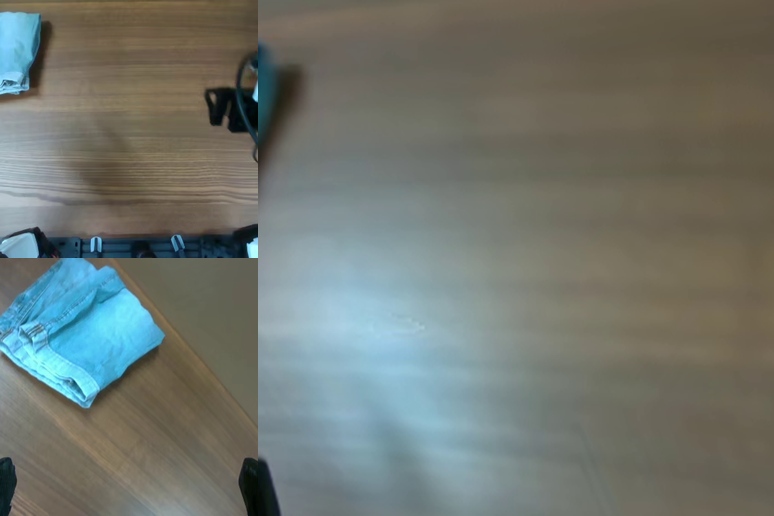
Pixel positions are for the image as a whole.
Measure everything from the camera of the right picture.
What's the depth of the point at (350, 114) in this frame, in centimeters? ~63.2 cm
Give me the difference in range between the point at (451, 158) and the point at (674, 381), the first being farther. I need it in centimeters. ~14.7 cm
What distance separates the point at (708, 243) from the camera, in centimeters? ~45.2 cm
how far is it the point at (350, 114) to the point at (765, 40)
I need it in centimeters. ~41.0 cm
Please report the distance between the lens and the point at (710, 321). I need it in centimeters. ~42.8 cm
